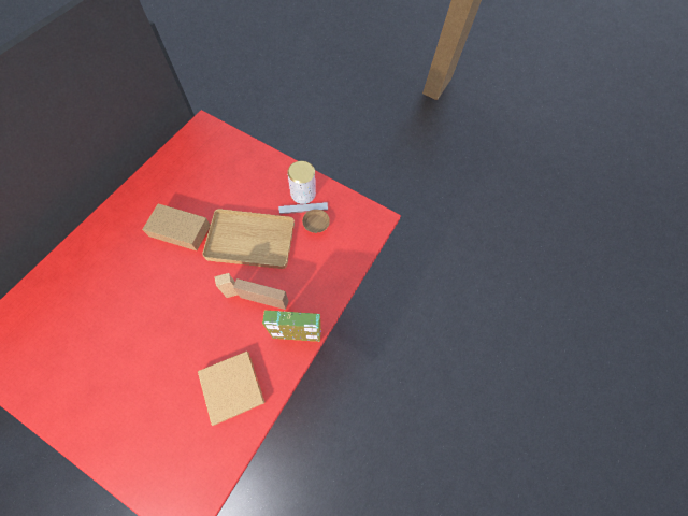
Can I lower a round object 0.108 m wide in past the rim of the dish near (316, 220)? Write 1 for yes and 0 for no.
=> 0
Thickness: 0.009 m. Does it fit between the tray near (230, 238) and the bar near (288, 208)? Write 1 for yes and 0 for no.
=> 1
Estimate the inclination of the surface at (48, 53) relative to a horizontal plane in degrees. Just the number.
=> 90
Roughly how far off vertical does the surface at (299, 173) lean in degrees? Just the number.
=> 90
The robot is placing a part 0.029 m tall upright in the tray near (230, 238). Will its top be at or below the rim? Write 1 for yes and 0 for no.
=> 0
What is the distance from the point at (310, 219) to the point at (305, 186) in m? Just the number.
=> 0.101
